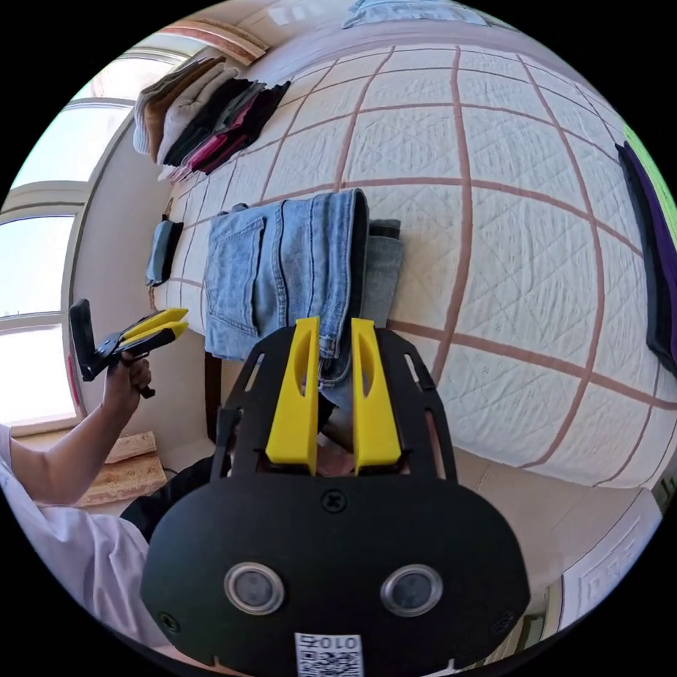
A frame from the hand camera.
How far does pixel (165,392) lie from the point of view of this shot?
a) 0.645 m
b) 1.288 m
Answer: b
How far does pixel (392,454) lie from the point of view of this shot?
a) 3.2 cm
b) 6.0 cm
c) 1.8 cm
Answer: b
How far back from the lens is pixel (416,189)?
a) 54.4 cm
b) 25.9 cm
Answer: b
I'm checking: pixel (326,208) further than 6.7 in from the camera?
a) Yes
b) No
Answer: a
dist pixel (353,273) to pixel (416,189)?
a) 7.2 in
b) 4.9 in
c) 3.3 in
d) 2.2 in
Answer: a
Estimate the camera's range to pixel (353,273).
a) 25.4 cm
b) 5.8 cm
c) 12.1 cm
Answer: a
